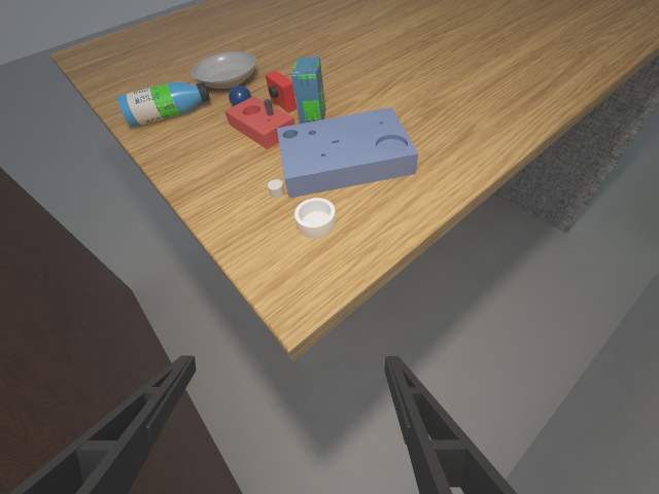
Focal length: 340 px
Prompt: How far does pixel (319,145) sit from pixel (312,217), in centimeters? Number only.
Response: 11.1

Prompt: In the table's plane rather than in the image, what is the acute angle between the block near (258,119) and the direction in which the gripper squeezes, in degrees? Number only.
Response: 47

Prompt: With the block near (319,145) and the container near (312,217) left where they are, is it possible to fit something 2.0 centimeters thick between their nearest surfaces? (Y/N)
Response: Y

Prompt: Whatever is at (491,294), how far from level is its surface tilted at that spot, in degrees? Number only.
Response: 0

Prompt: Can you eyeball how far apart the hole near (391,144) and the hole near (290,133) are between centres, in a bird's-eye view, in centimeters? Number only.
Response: 14.7

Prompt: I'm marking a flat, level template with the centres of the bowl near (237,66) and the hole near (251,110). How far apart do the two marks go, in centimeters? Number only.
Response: 18.2

